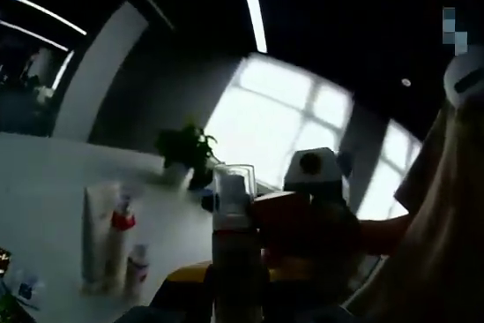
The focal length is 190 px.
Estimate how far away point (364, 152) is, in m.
1.993
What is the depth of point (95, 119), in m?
2.185
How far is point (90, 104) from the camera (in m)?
1.934
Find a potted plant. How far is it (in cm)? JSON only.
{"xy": [185, 148], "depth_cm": 97.8}
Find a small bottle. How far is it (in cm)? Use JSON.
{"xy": [235, 247], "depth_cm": 10.4}
